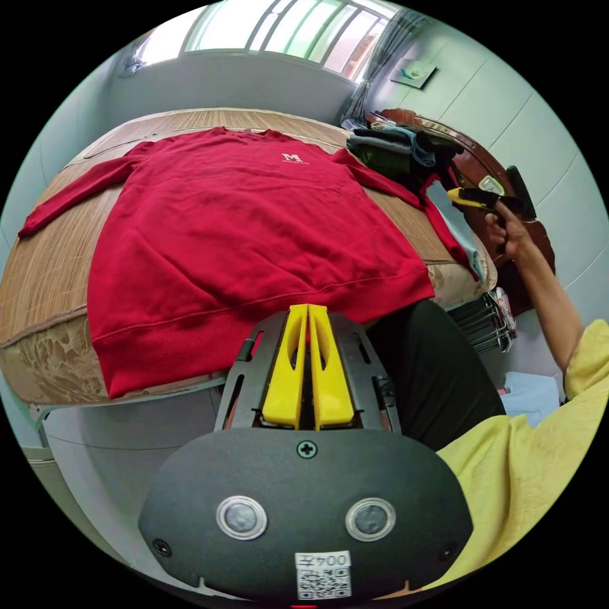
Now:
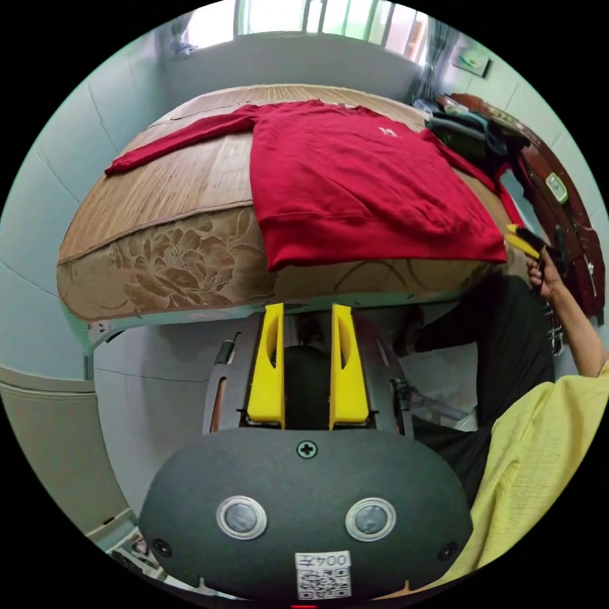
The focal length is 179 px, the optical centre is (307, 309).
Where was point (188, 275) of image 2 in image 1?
[70, 381]
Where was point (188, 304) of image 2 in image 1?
[85, 401]
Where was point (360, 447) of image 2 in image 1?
on the gripper
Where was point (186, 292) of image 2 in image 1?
[77, 393]
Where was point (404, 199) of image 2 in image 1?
[276, 262]
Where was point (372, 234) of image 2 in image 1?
[215, 336]
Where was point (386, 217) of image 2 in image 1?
[236, 305]
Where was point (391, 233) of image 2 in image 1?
[244, 326]
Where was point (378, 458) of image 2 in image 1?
on the gripper
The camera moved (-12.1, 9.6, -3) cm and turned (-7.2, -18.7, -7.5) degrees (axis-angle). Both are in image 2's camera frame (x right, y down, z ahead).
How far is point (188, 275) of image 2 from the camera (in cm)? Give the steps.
Match in image 1: (70, 381)
Lens distortion: too large to triangulate
Depth ≈ 23.7 cm
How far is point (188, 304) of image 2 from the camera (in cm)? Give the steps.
Match in image 1: (85, 401)
Lens distortion: too large to triangulate
Depth ≈ 28.4 cm
